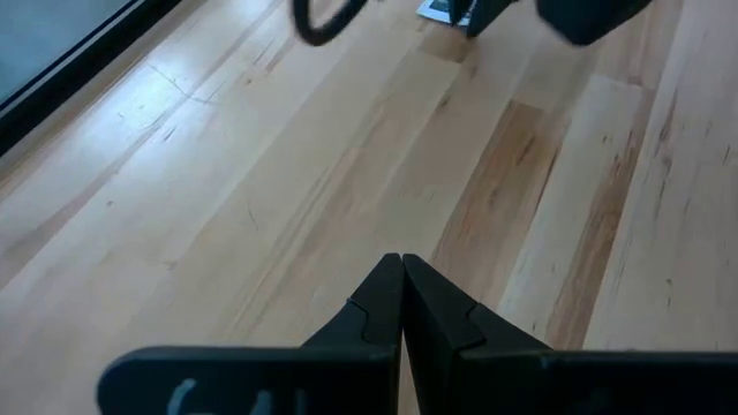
Query: What's the additional depth of point column 584, row 63 compared with point column 270, row 287 (inches)?
Result: Around 2.4 in
Query: Tell me which of point column 76, row 194 and point column 572, row 269 sits nearer to the lens.
Result: Point column 572, row 269
Query: What's the distance to point column 691, row 96 from the camera position (inches)?
Result: Around 9.9 in
